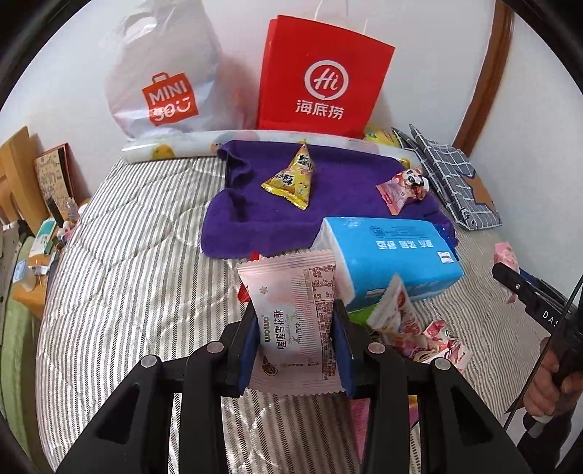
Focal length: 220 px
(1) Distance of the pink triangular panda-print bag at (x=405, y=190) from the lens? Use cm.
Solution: 31.6
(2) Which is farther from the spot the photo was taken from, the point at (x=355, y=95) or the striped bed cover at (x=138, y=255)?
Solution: point at (x=355, y=95)
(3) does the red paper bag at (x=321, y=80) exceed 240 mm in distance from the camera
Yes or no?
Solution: yes
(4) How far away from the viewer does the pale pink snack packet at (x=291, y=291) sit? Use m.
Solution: 0.101
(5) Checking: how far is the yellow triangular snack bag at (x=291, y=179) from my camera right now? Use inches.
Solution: 11.3
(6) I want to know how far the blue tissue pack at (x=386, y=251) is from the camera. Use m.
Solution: 0.190
